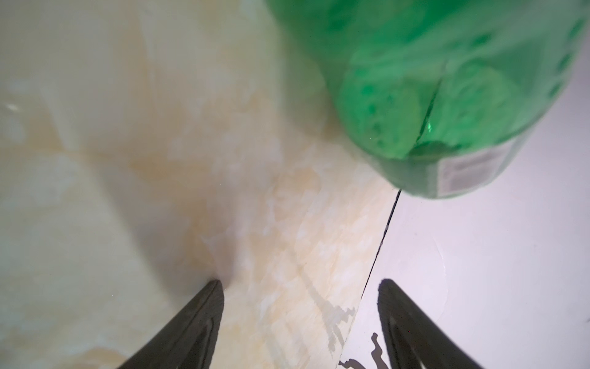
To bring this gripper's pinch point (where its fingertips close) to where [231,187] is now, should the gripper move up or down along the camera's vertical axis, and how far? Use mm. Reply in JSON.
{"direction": "up", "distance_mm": 46}

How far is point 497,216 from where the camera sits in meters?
0.173

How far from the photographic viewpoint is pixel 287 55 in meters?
0.072

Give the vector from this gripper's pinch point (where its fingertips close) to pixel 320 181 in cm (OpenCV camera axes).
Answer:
(1.3, -4.8, 2.1)

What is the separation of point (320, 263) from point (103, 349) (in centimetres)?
12.1

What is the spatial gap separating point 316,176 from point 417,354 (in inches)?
2.96

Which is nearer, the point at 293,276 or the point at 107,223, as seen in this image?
the point at 107,223

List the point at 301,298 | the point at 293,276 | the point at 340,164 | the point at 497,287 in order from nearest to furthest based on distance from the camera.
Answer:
the point at 340,164, the point at 293,276, the point at 301,298, the point at 497,287

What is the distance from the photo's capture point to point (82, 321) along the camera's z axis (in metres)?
0.068

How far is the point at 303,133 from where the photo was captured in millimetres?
93

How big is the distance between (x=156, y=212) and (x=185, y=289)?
41mm

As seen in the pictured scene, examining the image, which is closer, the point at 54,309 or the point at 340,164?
the point at 54,309

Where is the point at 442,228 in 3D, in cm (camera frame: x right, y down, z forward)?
(14.7, 5.0, 21.1)

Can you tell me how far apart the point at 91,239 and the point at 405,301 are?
0.345 ft

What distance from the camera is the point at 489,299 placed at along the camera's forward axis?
0.196 meters

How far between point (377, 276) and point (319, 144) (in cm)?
27.2

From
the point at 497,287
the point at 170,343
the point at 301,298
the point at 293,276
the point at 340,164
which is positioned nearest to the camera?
the point at 170,343

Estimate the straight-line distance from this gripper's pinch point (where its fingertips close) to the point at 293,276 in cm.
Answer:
5.0

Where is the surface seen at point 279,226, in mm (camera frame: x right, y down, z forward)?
(-10, 25, 110)

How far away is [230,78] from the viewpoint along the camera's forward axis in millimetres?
64

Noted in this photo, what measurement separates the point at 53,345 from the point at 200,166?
7.0cm

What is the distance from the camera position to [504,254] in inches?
6.97

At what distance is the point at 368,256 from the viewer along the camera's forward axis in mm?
223

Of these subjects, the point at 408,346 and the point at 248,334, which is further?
the point at 248,334

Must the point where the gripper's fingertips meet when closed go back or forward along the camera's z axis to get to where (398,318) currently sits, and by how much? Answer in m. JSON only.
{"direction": "back", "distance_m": 0.017}

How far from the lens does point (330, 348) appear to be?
29.7cm

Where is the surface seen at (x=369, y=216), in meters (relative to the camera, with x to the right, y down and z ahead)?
(0.061, 0.033, 0.178)
